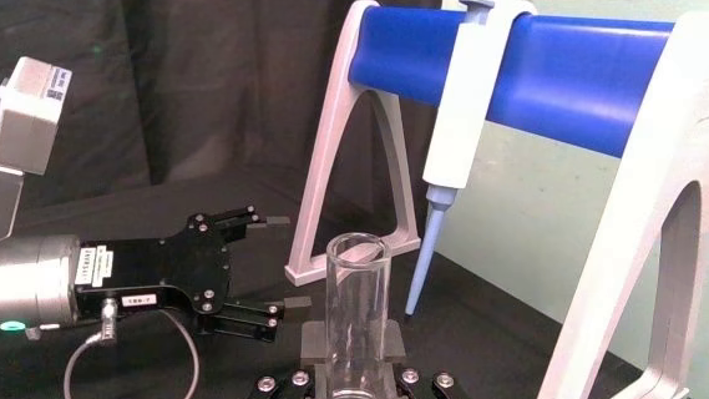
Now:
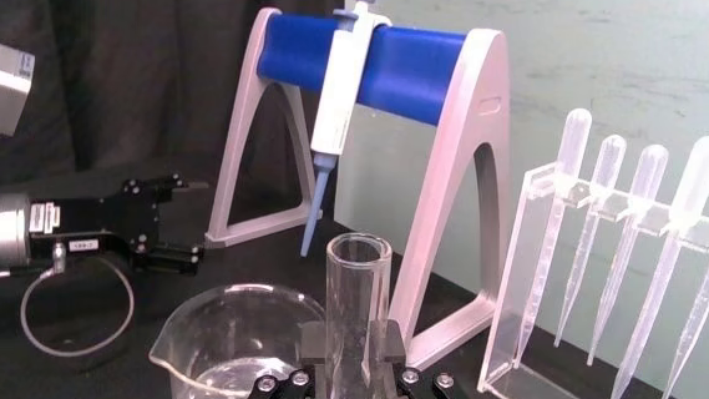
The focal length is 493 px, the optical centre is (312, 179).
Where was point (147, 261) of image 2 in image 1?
[215, 322]
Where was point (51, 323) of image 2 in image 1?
[108, 378]
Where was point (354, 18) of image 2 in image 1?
[488, 5]
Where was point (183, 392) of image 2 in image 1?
out of view
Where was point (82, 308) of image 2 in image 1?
[144, 359]
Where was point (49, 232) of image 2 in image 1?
[98, 285]
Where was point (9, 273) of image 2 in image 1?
[58, 326]
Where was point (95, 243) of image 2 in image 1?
[152, 298]
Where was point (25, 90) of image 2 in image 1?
[53, 116]
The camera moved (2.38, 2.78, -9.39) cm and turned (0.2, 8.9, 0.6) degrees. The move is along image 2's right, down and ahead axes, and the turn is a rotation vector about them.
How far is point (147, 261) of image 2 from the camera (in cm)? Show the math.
Match in image 1: (215, 322)
Lens distortion: small
With the camera's turn undone = (215, 322) rotated by (-0.2, -8.9, -0.6) degrees = (134, 332)
Parallax in y = 332 - 261 = 71 px
Pixels from centre = 332 - 179 = 153 px
Depth = (focal length · move down - pixels from centre · move ahead) / parallax = (493 · 2.78 - 153 · (-9.39)) / 71 = (1370.54 - (-1436.67)) / 71 = 2807.21 / 71 = 39.5 cm
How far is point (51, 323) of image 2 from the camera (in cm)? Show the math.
Match in image 1: (108, 378)
Lens distortion: small
With the camera's turn undone = (108, 378) rotated by (-0.2, -8.9, -0.6) degrees = (13, 399)
Parallax in y = 399 - 323 = 76 px
Pixels from centre = 399 - 179 = 220 px
Depth = (focal length · move down - pixels from centre · move ahead) / parallax = (493 · 2.78 - 220 · (-9.39)) / 76 = (1370.54 - (-2065.8)) / 76 = 3436.34 / 76 = 45.2 cm
